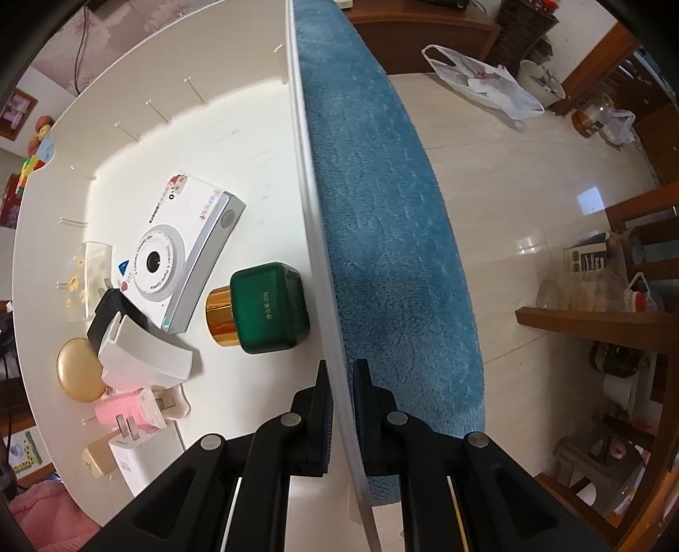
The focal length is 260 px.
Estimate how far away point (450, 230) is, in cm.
12.9
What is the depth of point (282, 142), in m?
0.14
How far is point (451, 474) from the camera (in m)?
0.06
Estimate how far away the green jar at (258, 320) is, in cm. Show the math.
Physical span ≈ 3.5 cm
Edge pixels: (248, 268), (264, 352)
Apparent span = sqrt((264 - 248)^2 + (352 - 268)^2) = 86 px
Distance from the camera = focal length * physical span / apparent span = 260 * 3.5 / 86 = 10.6 cm
